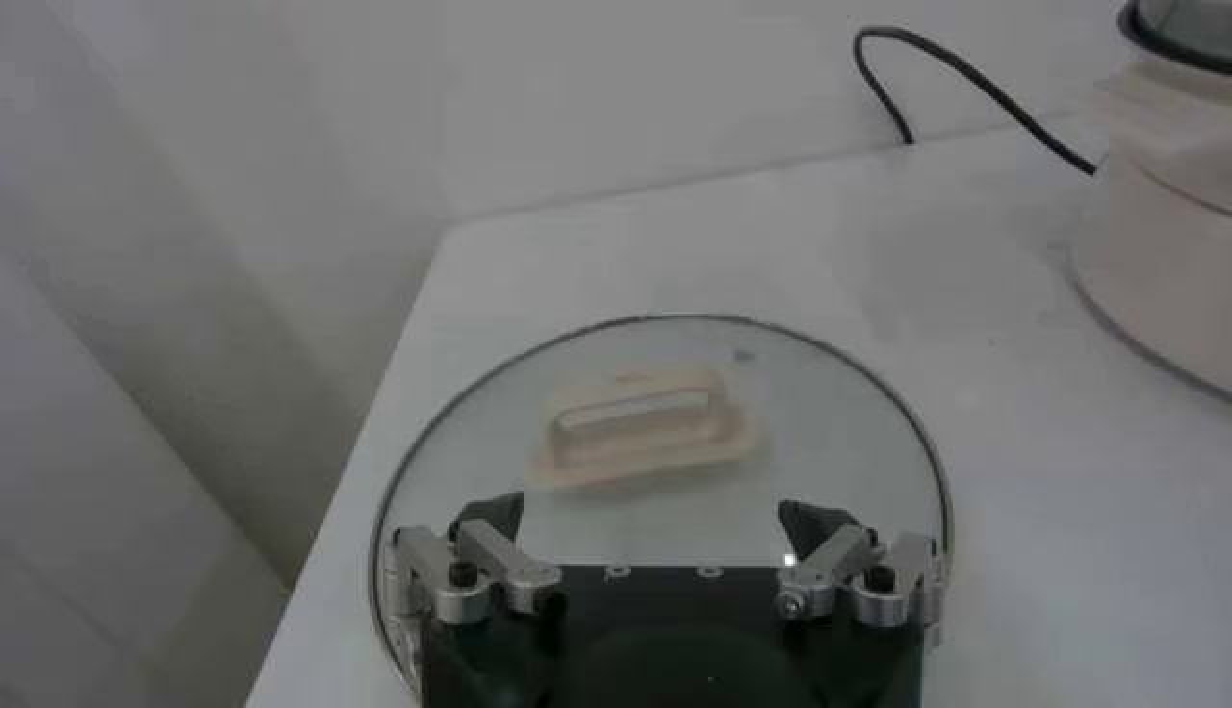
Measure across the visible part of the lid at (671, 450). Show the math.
True span ≈ 27.9 cm
Edges: (387, 493), (910, 414)
Span in the image = sqrt((910 - 387)^2 + (493 - 414)^2) = 529 px
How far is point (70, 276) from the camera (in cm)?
62.8
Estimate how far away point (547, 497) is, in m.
0.313
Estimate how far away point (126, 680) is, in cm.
52.4
